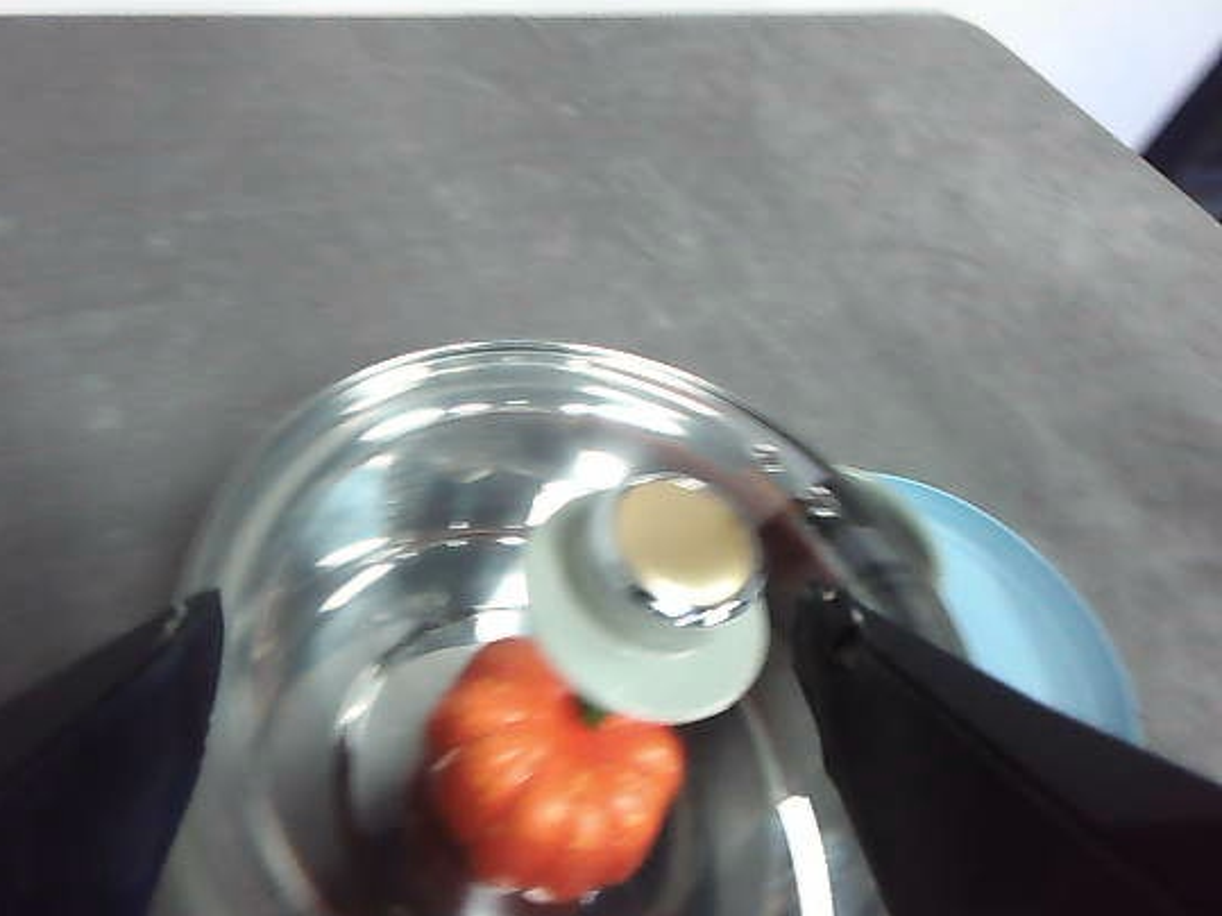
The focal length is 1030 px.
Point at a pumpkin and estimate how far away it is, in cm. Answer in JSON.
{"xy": [542, 785], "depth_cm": 29.5}
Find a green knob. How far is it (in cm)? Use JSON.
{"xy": [656, 592], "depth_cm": 25.0}
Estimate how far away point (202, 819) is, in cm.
7.9
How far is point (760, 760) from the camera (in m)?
0.086
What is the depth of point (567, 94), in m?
0.785
